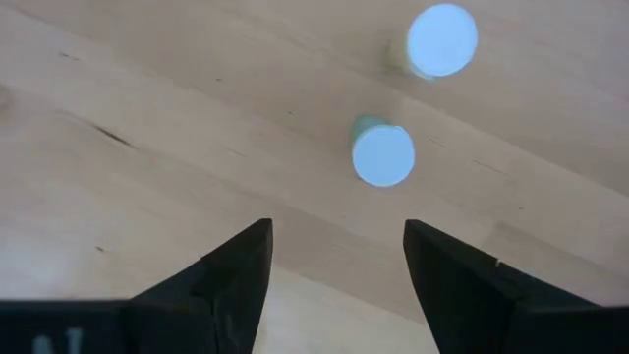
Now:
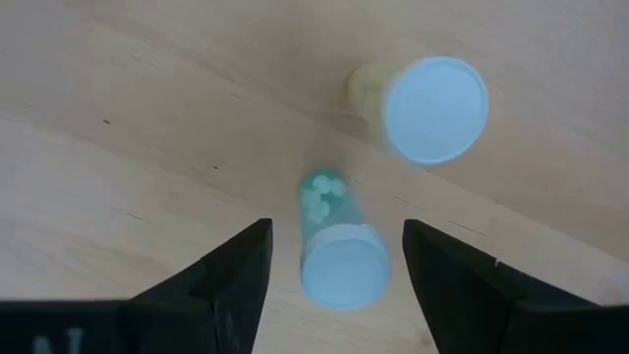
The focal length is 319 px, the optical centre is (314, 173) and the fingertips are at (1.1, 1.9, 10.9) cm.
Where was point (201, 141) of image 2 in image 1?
[283, 93]
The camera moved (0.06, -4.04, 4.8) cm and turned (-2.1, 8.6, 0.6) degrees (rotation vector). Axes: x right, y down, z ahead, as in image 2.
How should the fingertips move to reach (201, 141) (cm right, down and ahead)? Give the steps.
Same point in image 1: (283, 93)
Lens distortion: small
Corrected for the turn = (283, 93) rotated by (2.1, -8.6, -0.6) degrees = (232, 79)
Disparity in y = 79 - 141 = -62 px
Pixels from centre = 79 - 173 = -94 px
Depth = (focal length * move down - pixels from centre * move ahead) / disparity = (319 * (-4.04) - (-94) * 4.8) / (-62) = (-1288.76 - (-451.2)) / (-62) = -837.56 / (-62) = 13.5 cm
Right of the camera = (x - centre x) * depth / focal length = (201 - 314) * 13.5 / 319 = -4.8 cm
Down from the camera = (y - centre y) * depth / focal length = (141 - 173) * 13.5 / 319 = -1.4 cm
From the fingertips = (right, down, depth) - fingertips = (-4.8, -1.4, 13.5) - (1.1, 1.9, 10.9) = (-5.9, -3.3, 2.6) cm
Between the fingers? no
